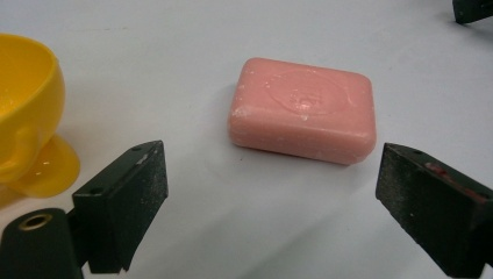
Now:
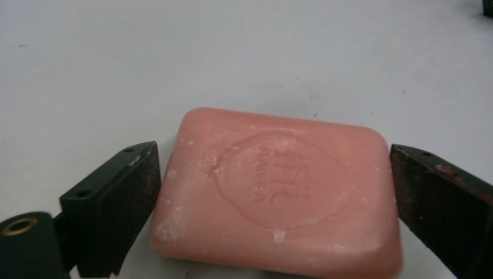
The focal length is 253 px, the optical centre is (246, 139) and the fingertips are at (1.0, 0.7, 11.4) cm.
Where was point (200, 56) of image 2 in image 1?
[246, 38]
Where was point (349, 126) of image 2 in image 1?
[348, 73]
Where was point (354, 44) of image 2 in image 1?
[356, 37]
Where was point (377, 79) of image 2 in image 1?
[371, 59]
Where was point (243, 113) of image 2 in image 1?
[281, 62]
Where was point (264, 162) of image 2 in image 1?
[296, 84]
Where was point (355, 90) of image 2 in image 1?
[355, 64]
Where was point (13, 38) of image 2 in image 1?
[119, 23]
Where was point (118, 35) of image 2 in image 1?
[189, 23]
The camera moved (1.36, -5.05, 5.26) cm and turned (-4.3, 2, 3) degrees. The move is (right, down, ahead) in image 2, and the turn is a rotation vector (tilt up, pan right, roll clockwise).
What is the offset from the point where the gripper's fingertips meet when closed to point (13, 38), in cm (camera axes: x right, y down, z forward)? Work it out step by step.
Match in image 1: (119, 23)
Lens distortion: small
Corrected for the turn = (119, 23) rotated by (4.3, -2, -3) degrees = (96, 4)
Disparity in x = 96 − 13 = 83 px
Pixels from centre = 96 − 246 = -150 px
Depth = (focal length × move right − pixels from centre × move ahead) ÷ disparity = (253 × 1.36 − (-150) × 5.26) ÷ 83 = (344.08 − (-789)) ÷ 83 = 1133.08 ÷ 83 = 13.7 cm
Right of the camera = (x − centre x) × depth ÷ focal length = (13 − 246) × 13.7 ÷ 253 = -12.6 cm
Down from the camera = (y − centre y) × depth ÷ focal length = (38 − 139) × 13.7 ÷ 253 = -5.5 cm
Offset = (right, down, depth) − fingertips = (-12.6, -5.5, 13.7) − (1.0, 0.7, 11.4) = (-13.6, -6.2, 2.3) cm
Would the fingertips close on that exact spot? no
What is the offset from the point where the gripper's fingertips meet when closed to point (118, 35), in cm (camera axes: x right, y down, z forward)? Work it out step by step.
Match in image 1: (189, 23)
Lens distortion: small
Corrected for the turn = (189, 23) rotated by (4.3, -2, -3) degrees = (170, 2)
Disparity in x = 170 − 118 = 52 px
Pixels from centre = 170 − 246 = -76 px
Depth = (focal length × move right − pixels from centre × move ahead) ÷ disparity = (253 × 1.36 − (-76) × 5.26) ÷ 52 = (344.08 − (-399.76)) ÷ 52 = 743.84 ÷ 52 = 14.3 cm
Right of the camera = (x − centre x) × depth ÷ focal length = (118 − 246) × 14.3 ÷ 253 = -7.2 cm
Down from the camera = (y − centre y) × depth ÷ focal length = (35 − 139) × 14.3 ÷ 253 = -5.9 cm
Offset = (right, down, depth) − fingertips = (-7.2, -5.9, 14.3) − (1.0, 0.7, 11.4) = (-8.2, -6.6, 2.9) cm
Would the fingertips close on that exact spot? no
